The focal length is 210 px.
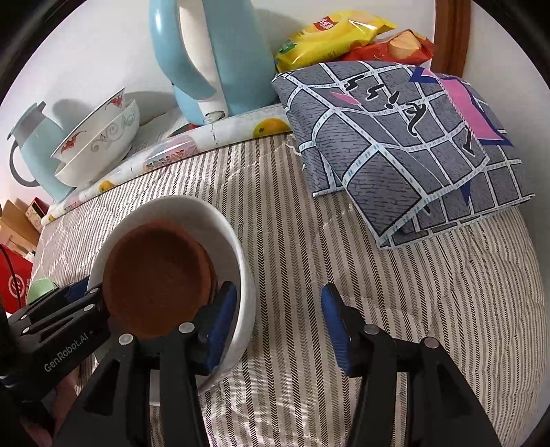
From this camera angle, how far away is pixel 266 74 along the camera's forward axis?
0.205 m

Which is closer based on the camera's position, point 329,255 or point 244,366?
point 244,366

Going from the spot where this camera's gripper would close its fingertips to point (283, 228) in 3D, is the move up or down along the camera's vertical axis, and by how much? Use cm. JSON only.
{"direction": "up", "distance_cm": 4.2}

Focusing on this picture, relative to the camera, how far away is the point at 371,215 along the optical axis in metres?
0.112

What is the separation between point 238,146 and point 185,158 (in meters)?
0.069

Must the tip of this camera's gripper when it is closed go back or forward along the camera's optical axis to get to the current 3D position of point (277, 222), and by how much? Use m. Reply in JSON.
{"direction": "forward", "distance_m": 0.038}

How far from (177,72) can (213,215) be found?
14.3 centimetres

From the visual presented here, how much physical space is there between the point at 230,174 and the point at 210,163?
3.5 cm

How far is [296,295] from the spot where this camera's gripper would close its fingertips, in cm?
1.5

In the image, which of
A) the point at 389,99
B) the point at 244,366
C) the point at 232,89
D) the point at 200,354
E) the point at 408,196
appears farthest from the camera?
the point at 232,89

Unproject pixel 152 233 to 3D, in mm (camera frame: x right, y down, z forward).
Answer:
(-79, 0, 113)

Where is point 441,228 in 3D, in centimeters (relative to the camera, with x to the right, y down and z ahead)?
(13.6, -0.5, 13.9)

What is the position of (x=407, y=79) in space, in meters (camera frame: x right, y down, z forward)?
(0.123, -0.149, 0.134)

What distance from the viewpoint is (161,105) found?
12.27 inches

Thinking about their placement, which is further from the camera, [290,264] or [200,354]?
[290,264]

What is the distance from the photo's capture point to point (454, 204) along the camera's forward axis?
0.140 m

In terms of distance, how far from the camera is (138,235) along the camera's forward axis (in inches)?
4.39

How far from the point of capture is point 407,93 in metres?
0.139

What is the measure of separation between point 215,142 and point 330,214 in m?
0.145

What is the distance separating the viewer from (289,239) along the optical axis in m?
0.159

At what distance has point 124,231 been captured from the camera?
0.387ft

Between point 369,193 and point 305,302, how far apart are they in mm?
81

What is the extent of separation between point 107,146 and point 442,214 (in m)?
0.402

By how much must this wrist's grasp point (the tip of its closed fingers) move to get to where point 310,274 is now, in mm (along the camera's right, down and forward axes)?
(20, -9, 15)

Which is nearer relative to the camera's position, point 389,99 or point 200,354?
point 200,354

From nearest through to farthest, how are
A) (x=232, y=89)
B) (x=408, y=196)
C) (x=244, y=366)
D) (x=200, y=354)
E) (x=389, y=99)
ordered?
(x=200, y=354), (x=408, y=196), (x=244, y=366), (x=389, y=99), (x=232, y=89)

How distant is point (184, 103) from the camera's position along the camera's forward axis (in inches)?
8.49
